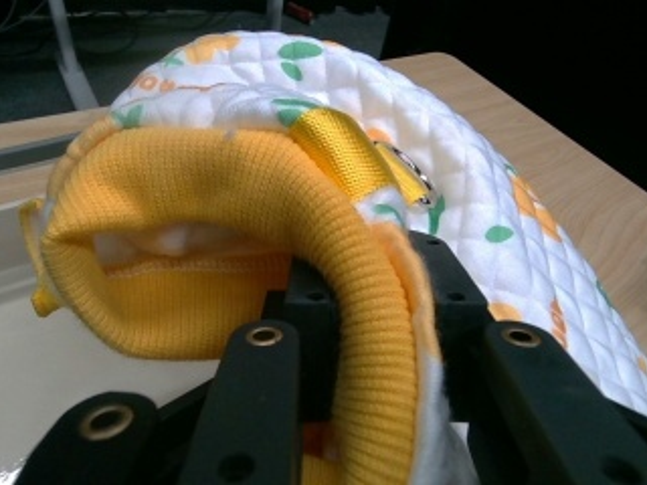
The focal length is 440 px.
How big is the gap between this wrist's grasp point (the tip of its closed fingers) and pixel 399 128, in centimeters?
4.7

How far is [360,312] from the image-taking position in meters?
0.073

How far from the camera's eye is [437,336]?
7.3 cm

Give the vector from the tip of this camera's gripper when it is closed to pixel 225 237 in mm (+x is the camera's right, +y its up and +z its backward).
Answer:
(-31, 9, 18)

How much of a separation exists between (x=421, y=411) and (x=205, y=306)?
0.172 feet

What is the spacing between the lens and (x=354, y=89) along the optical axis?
0.440 feet

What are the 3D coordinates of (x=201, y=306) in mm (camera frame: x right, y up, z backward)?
(-27, -14, -97)

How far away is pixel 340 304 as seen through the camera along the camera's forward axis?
0.076 metres

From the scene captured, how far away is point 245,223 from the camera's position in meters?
0.086

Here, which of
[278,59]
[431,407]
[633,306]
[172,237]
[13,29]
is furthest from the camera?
[13,29]

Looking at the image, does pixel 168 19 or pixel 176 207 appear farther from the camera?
pixel 168 19

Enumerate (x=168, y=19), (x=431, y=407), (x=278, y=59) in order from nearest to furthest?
1. (x=431, y=407)
2. (x=278, y=59)
3. (x=168, y=19)

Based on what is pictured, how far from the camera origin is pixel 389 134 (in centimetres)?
13.4

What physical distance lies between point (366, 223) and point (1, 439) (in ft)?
0.793

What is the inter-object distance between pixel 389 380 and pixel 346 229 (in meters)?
0.026

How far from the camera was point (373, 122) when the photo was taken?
0.444 ft

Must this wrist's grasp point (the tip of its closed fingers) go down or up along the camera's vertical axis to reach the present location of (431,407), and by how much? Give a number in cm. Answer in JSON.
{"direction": "down", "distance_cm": 1.7}

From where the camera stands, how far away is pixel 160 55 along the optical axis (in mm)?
1677

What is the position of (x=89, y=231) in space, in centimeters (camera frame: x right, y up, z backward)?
(-4.5, 0.2, -8.5)

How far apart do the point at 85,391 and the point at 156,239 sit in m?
0.193

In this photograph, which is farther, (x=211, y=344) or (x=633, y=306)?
(x=633, y=306)

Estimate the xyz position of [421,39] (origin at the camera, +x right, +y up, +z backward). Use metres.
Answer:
(0.283, 0.587, -1.262)

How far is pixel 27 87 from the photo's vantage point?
1409 mm

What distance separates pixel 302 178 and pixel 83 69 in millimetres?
1760

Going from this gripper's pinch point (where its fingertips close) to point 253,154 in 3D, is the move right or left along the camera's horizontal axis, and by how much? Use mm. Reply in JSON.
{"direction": "left", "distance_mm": 22}

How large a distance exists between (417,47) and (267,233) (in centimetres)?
135.5

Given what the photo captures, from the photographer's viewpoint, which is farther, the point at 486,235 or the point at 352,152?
the point at 486,235
